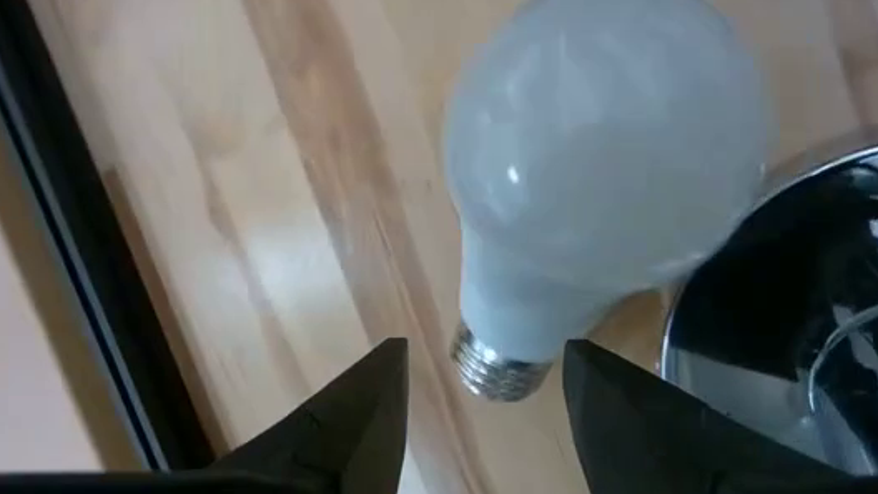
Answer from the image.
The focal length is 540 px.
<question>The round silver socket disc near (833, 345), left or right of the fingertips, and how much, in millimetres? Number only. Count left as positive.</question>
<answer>-72</answer>
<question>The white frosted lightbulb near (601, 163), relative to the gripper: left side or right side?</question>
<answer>right</answer>
